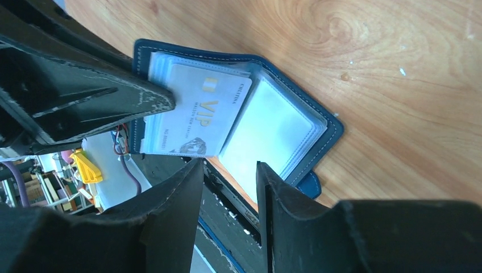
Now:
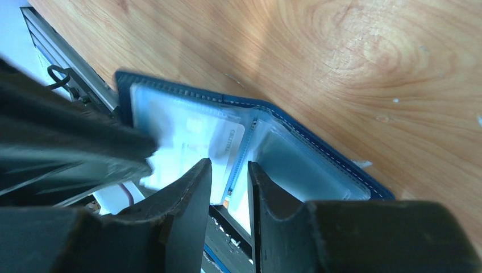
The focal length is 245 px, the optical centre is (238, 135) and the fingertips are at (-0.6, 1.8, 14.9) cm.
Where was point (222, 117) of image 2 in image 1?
[233, 73]
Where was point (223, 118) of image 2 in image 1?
[233, 74]
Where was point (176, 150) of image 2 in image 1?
[189, 110]
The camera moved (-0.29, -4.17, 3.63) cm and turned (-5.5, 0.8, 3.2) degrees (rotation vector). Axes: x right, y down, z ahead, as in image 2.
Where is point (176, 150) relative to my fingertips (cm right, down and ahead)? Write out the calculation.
Match in image 1: (189, 110)
Lens distortion: small
Corrected for the turn = (189, 110) rotated by (5.5, -0.8, -3.2) degrees = (183, 89)
Disparity in y = 89 - 150 = -61 px
Pixels from centre = 89 - 135 = -46 px
Depth = (focal length * move down - pixels from centre * move ahead) / disparity = (245 * (-4.17) - (-46) * 3.63) / (-61) = (-1021.65 - (-166.98)) / (-61) = -854.67 / (-61) = 14.0 cm
Right of the camera = (x - centre x) * depth / focal length = (176 - 238) * 14.0 / 245 = -3.5 cm
Down from the camera = (y - centre y) * depth / focal length = (150 - 135) * 14.0 / 245 = 0.9 cm
Offset = (right, down, depth) - fingertips = (-3.5, 0.9, 14.0) - (-0.6, 1.8, 14.9) = (-2.9, -0.9, -0.9) cm
Is that point where the fingertips would close? maybe
